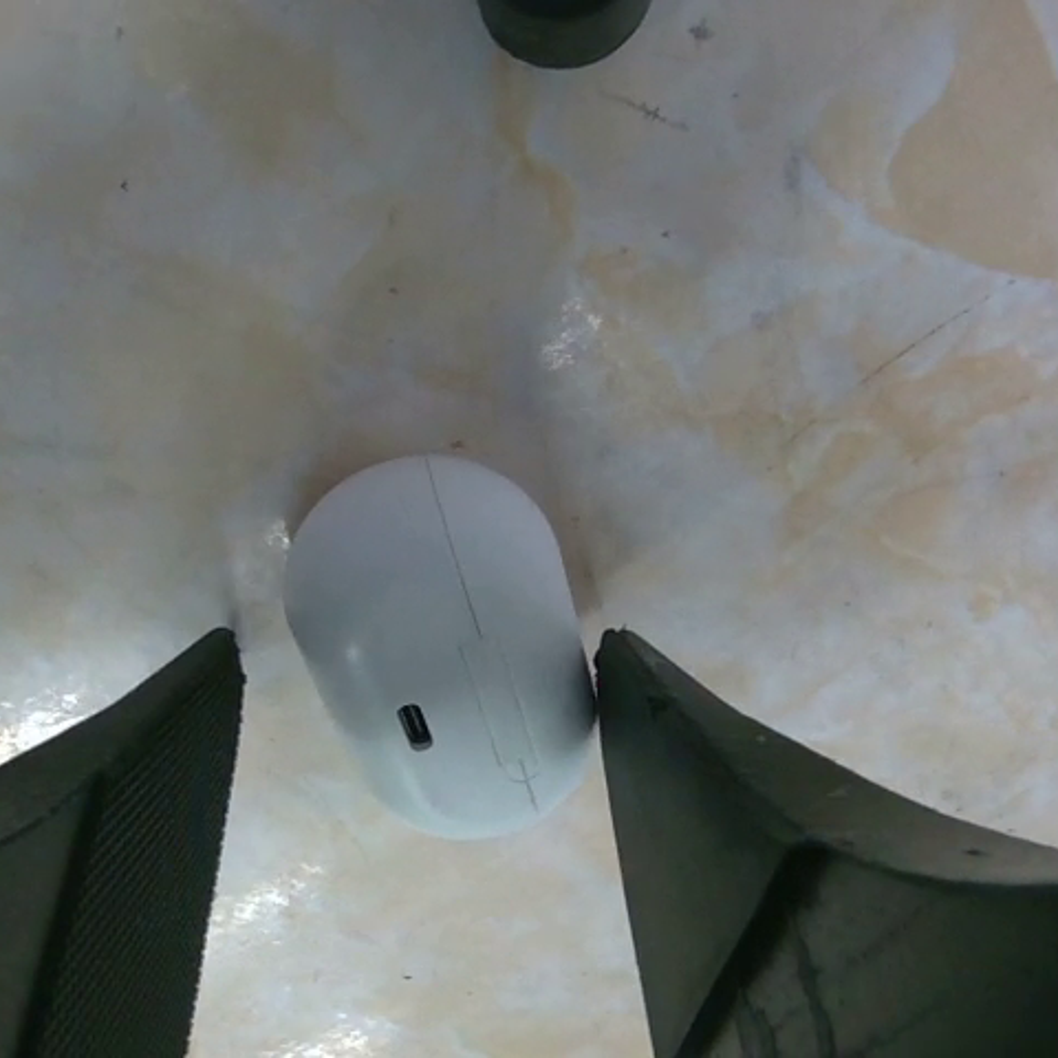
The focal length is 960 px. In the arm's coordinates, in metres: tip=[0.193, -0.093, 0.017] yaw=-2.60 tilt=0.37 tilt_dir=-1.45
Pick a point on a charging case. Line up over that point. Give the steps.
Charging case: at (439, 640)
Going straight down, the gripper lands at: (419, 652)
Offset right in the image ≈ 0.000 m
Offset up in the image ≈ 0.015 m
Image right, in the arm's axes = (cos(yaw), sin(yaw)) = (cos(-2.60), sin(-2.60)) = (-0.857, -0.516)
Image up, in the arm's axes = (-sin(yaw), cos(yaw)) = (0.516, -0.857)
Move = offset right · image right + offset up · image up = 0.000 · (-0.857, -0.516) + 0.015 · (0.516, -0.857) = (0.008, -0.013) m
Target = tip + move = (0.193, -0.093) + (0.008, -0.013) = (0.201, -0.106) m
Distance to move = √(0.008² + (-0.013)²) = 0.015 m
Lined up before moving (within 0.02 m)? 0.015 < 0.02, so yes
